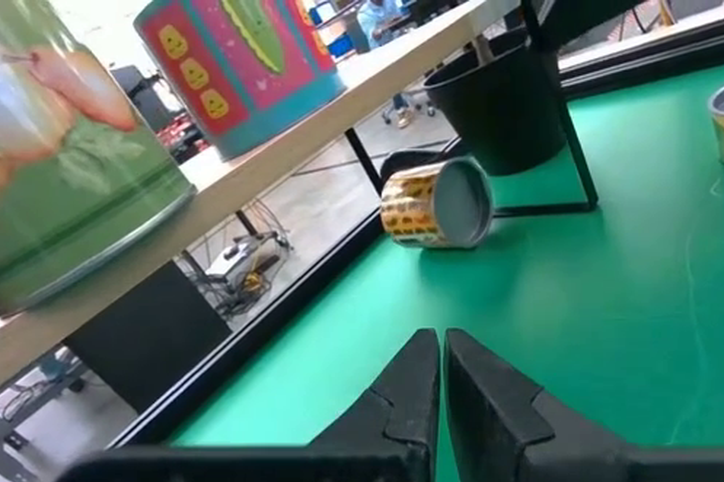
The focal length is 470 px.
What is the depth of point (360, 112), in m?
0.19
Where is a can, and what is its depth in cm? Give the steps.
Location: (437, 201)
Edge pixels: (382, 202), (493, 202)
Size in pixels = 493 - 382 = 111 px
Real size ≈ 8.4 cm
Distance from the camera = focal length · real size / size in pixels = 470 · 8.4 / 111 = 35.6 cm
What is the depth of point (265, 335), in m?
0.38
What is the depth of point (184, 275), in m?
2.34
